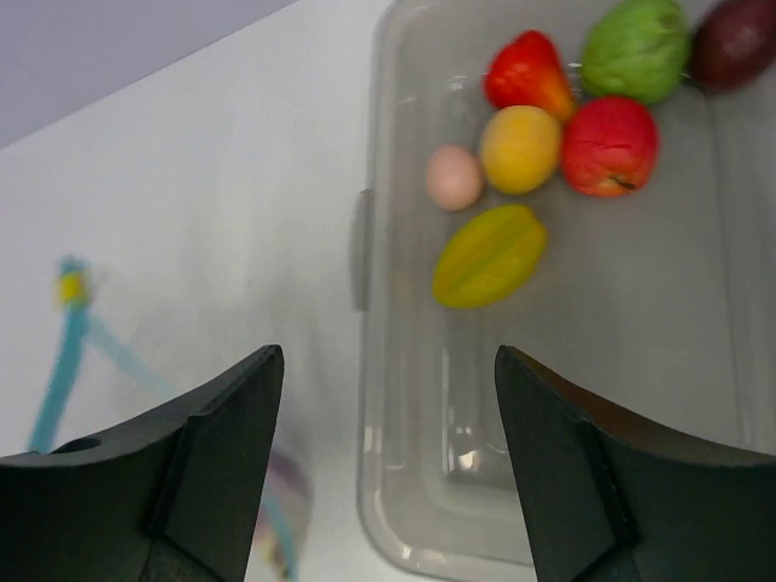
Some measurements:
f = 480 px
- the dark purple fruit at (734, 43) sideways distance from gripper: 22.7 centimetres to the right.
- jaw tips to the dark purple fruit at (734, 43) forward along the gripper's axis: 24.4 centimetres.
